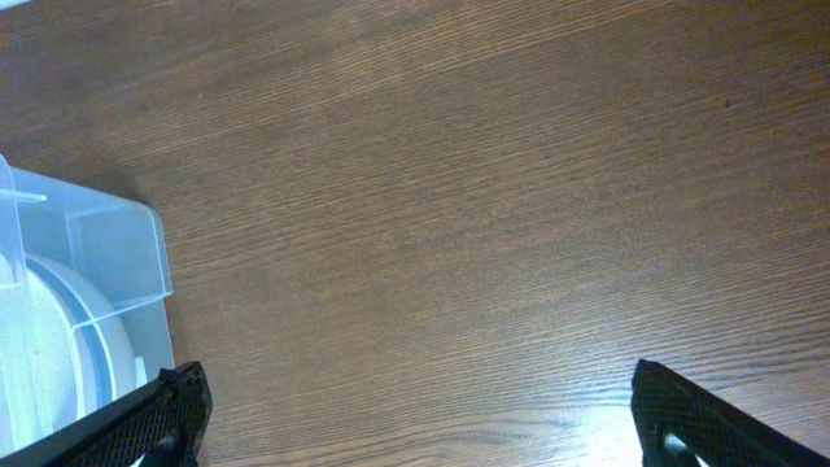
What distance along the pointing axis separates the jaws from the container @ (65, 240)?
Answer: ~22.0 cm.
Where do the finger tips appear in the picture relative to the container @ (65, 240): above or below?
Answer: Below.
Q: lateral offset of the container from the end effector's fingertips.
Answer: Left 27.3 cm.
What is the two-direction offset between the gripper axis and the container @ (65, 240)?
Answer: Left 27.3 cm, down 7.1 cm.
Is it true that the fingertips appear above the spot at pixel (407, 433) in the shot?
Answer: Yes.
